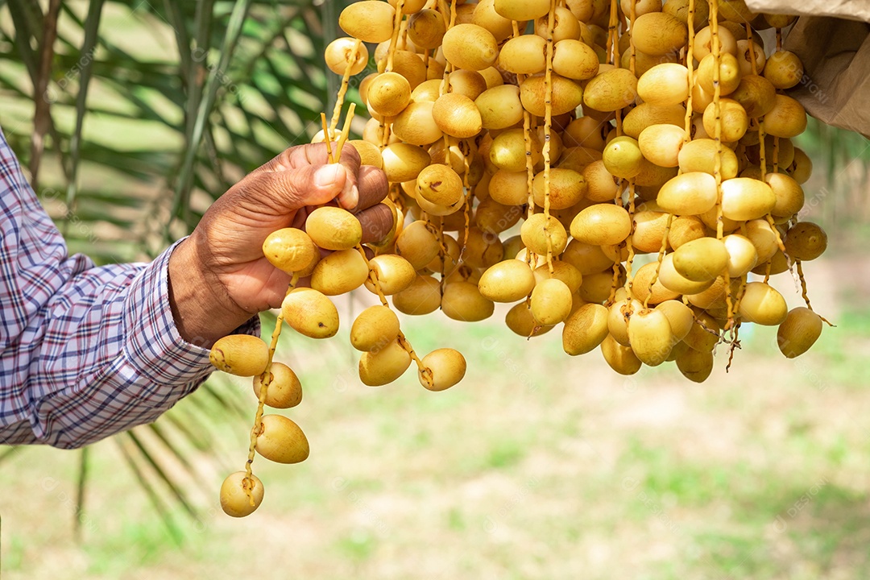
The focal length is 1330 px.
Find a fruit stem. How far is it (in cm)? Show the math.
Position in the image: (263, 397)
Edge pixels: (250, 503), (294, 272)
Span in pixels = sqrt((294 - 250)**2 + (503 - 272)**2) = 235 px
Real span ~ 11.8 cm
Depth = focal length * real span / span in pixels = 1330 * 11.8 / 235 = 66.8 cm
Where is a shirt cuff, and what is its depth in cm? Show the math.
Position in the image: (163, 330)
Edge pixels: (140, 273), (185, 379)
Span in pixels = sqrt((185 - 140)**2 + (379 - 273)**2) = 115 px
Real span ~ 7.7 cm
Depth = focal length * real span / span in pixels = 1330 * 7.7 / 115 = 89.1 cm
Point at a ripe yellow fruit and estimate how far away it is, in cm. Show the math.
Position in the image: (558, 95)
Edge pixels: (519, 93), (582, 96)
Span in pixels = sqrt((582 - 519)**2 + (96 - 93)**2) = 63 px
Real span ~ 3.2 cm
Depth = focal length * real span / span in pixels = 1330 * 3.2 / 63 = 67.6 cm
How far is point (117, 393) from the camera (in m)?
0.936
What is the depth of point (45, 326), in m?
0.970
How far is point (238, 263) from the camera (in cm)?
79.9
